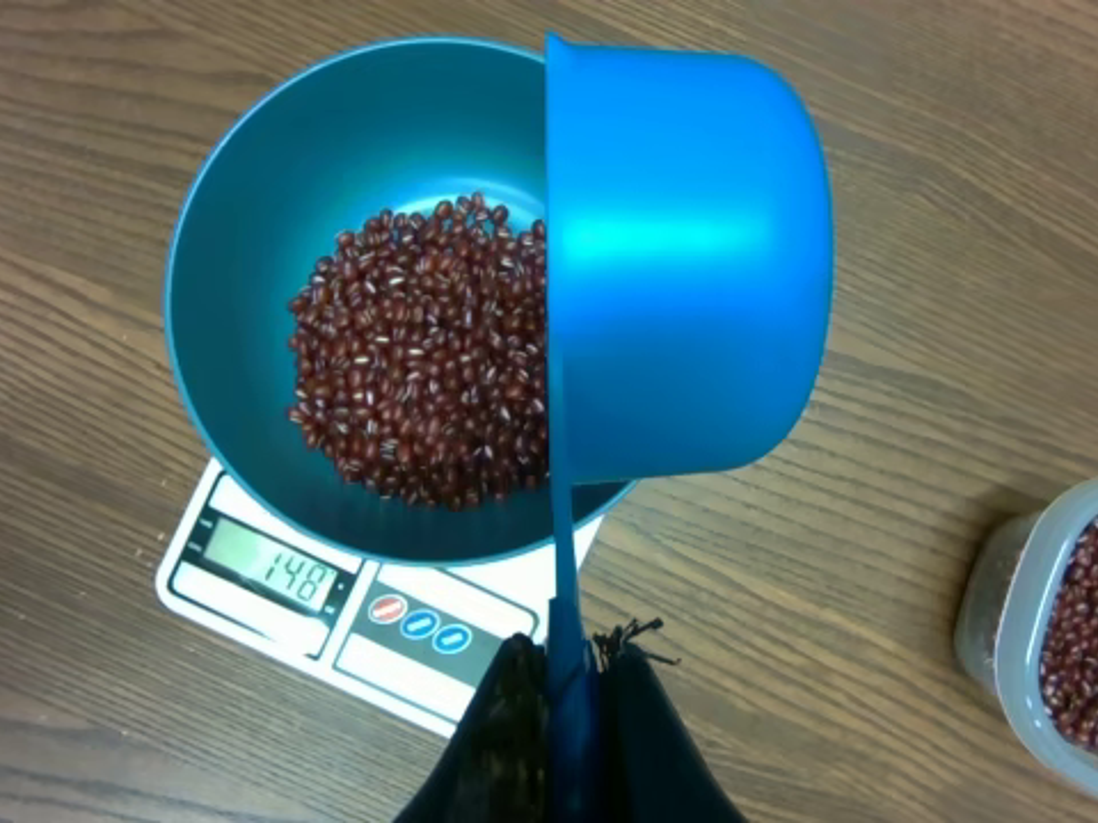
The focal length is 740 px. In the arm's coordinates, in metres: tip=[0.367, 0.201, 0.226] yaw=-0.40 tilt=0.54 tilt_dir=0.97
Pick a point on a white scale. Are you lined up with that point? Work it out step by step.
White scale: pixel (394, 629)
Going straight down, the gripper lands at: (591, 680)
Offset right in the image ≈ -0.057 m
Offset up in the image ≈ -0.035 m, after correcting for the viewing angle (in raw pixels, the point is above the landing spot)
Image right, in the arm's axes = (cos(yaw), sin(yaw)) = (cos(-0.40), sin(-0.40)) = (0.921, -0.389)
Image up, in the arm's axes = (-sin(yaw), cos(yaw)) = (0.389, 0.921)
Move = offset right · image right + offset up · image up = -0.057 · (0.921, -0.389) + (-0.035) · (0.389, 0.921) = (-0.066, -0.010) m
Target = tip + move = (0.367, 0.201) + (-0.066, -0.010) = (0.301, 0.191) m
Length of the move = √((-0.066)² + (-0.010)²) = 0.067 m
Lined up (within 0.02 m)? 0.067 ≥ 0.02, so no
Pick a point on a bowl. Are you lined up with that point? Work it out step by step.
Bowl: pixel (399, 126)
Going straight down, the gripper lands at: (591, 680)
Offset right in the image ≈ -0.053 m
Offset up in the image ≈ 0.153 m
Image right, in the arm's axes = (cos(yaw), sin(yaw)) = (cos(-0.40), sin(-0.40)) = (0.921, -0.389)
Image up, in the arm's axes = (-sin(yaw), cos(yaw)) = (0.389, 0.921)
Move = offset right · image right + offset up · image up = -0.053 · (0.921, -0.389) + 0.153 · (0.389, 0.921) = (0.011, 0.162) m
Target = tip + move = (0.367, 0.201) + (0.011, 0.162) = (0.378, 0.363) m
Length of the move = √(0.011² + 0.162²) = 0.162 m
Lined up (within 0.02 m)? 0.162 ≥ 0.02, so no
